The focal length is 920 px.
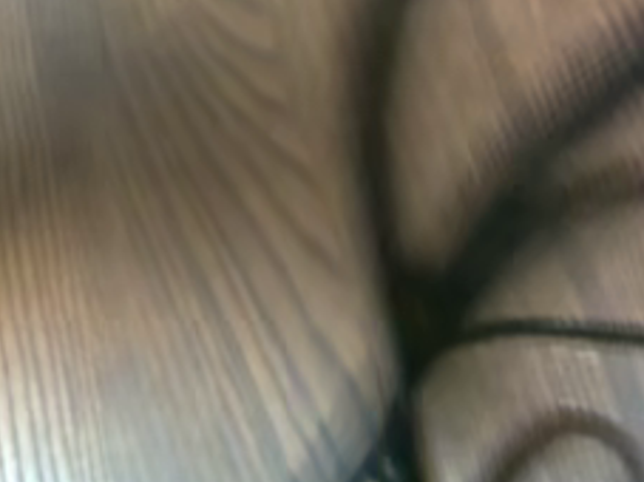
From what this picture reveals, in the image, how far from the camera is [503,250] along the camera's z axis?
0.397 metres

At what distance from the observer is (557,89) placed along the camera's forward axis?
0.415 m

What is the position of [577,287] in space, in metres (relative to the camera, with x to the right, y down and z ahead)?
(0.094, 0.019, 0.388)

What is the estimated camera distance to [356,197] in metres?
0.415

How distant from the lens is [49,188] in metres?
0.446

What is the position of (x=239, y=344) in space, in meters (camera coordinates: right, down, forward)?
(-0.037, 0.045, 0.403)

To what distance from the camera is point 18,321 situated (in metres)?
0.425

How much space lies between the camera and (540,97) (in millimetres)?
415

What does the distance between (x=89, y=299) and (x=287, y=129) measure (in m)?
0.121

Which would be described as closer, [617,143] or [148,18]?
[617,143]

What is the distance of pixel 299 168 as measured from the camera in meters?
0.424

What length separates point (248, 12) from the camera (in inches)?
17.93

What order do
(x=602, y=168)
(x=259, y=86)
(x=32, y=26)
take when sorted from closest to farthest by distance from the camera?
(x=602, y=168) < (x=259, y=86) < (x=32, y=26)

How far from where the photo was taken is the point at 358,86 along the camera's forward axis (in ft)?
1.417

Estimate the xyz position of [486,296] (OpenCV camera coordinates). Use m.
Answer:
(0.062, 0.023, 0.392)

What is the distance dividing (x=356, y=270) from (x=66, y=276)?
0.136 metres

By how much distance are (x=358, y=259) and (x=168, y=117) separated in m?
0.118

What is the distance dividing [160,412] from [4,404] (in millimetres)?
79

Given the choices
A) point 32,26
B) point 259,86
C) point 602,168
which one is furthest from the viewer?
point 32,26

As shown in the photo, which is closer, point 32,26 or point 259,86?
point 259,86

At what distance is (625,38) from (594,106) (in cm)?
3.2

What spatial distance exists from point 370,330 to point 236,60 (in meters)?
0.147
